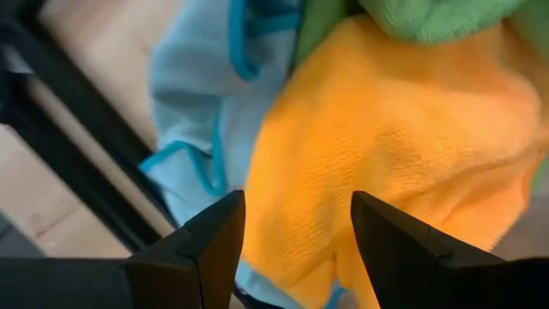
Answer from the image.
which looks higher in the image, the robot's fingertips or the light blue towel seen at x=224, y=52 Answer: the light blue towel seen at x=224, y=52
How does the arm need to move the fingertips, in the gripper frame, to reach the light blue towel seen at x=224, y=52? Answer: left by 3.3 cm; up by 5.7 cm; forward by 3.4 cm
